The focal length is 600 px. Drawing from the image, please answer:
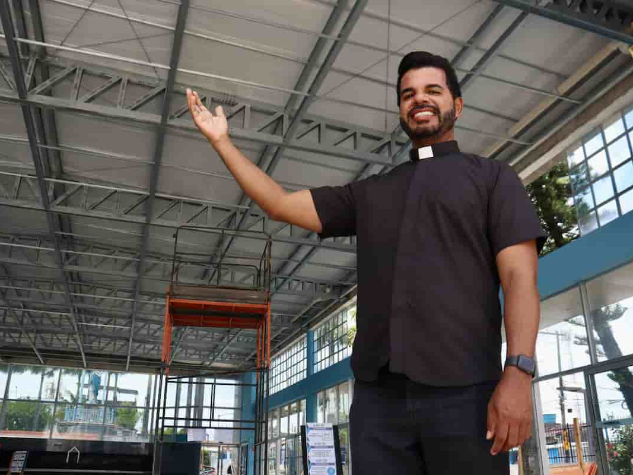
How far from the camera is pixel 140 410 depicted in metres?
27.9

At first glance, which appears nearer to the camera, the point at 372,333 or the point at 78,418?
the point at 372,333

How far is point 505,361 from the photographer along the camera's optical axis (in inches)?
45.1

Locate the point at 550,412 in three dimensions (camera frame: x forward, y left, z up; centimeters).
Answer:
(996, -390, -293)

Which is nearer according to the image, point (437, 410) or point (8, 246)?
point (437, 410)

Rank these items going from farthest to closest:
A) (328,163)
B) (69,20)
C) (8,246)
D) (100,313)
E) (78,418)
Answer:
(78,418), (100,313), (8,246), (328,163), (69,20)

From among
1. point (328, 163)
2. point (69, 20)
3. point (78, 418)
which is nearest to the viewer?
point (69, 20)

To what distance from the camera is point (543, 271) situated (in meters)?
10.3

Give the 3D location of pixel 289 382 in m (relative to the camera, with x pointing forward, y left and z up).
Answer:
(23.88, 1.06, -5.75)

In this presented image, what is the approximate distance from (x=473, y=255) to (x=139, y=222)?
11638mm

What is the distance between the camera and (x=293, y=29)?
7.95 metres

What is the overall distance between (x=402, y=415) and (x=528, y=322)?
1.00ft

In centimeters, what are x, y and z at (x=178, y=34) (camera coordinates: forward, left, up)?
(799, 183, 269)

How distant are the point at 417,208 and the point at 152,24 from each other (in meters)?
7.66

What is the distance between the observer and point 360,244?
1.40m

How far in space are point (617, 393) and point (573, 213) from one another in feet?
25.1

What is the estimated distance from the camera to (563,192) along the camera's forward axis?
15488mm

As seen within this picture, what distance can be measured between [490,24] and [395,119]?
8.48 ft

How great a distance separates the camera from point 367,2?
7394mm

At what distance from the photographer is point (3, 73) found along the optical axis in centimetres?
873

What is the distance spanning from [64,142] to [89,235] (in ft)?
15.7

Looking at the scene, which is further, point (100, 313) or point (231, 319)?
point (100, 313)

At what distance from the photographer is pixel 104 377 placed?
2792cm
